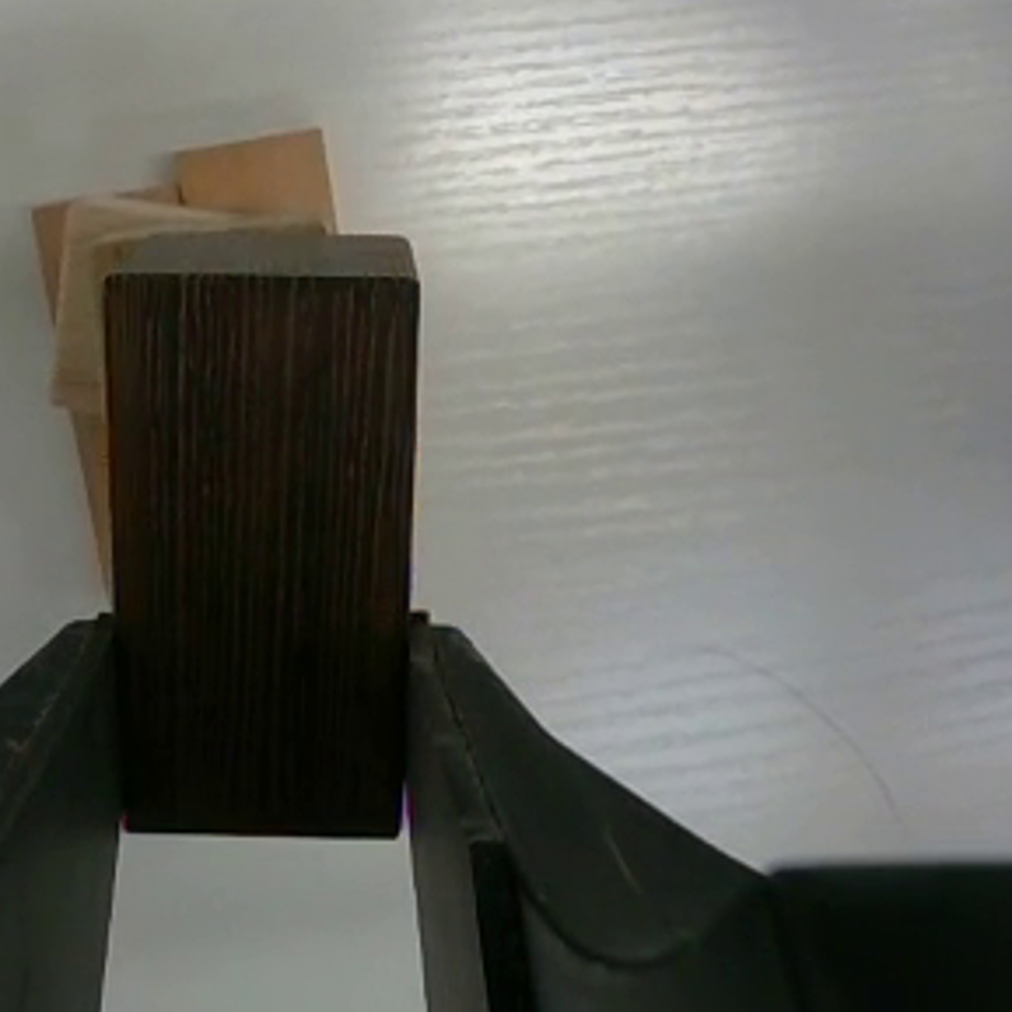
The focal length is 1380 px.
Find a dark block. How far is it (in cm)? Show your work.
Location: (260, 481)
Edge pixels: (113, 534), (411, 534)
Size in the image = 411 - 113 = 298 px
Physical size ~ 3.0 cm
Depth = focal length * physical size / size in the image = 1380 * 3.0 / 298 = 13.9 cm
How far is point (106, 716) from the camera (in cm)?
13.2
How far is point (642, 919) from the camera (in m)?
0.07
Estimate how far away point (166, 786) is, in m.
0.14
